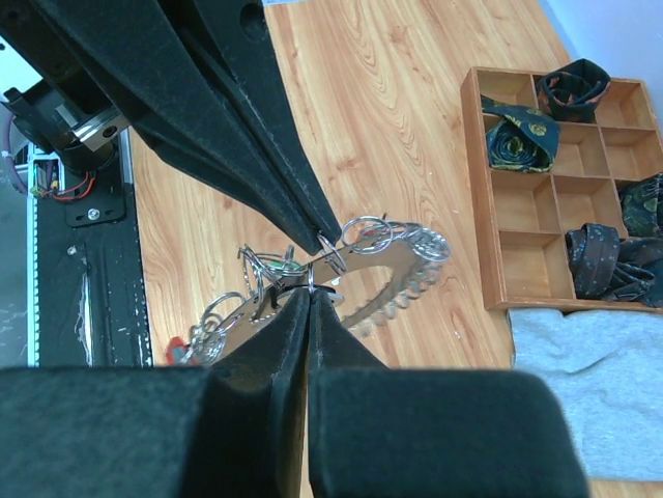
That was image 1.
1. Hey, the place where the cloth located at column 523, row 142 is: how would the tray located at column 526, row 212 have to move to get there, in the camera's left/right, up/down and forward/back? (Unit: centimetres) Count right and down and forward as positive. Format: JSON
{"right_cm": -0.5, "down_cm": -9.4, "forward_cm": -0.6}
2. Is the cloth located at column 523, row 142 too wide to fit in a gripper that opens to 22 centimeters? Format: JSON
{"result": false}
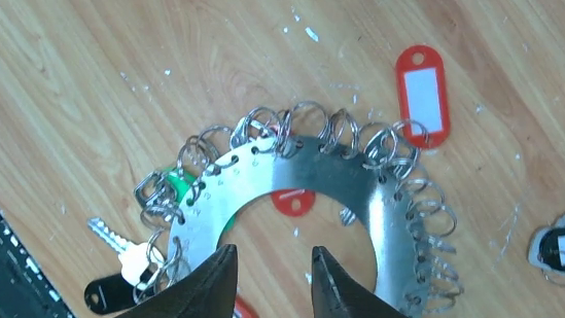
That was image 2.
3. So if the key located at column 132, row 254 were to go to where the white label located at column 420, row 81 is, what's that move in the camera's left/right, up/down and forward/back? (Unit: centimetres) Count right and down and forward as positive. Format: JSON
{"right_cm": 15.5, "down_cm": -8.8, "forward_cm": -4.0}
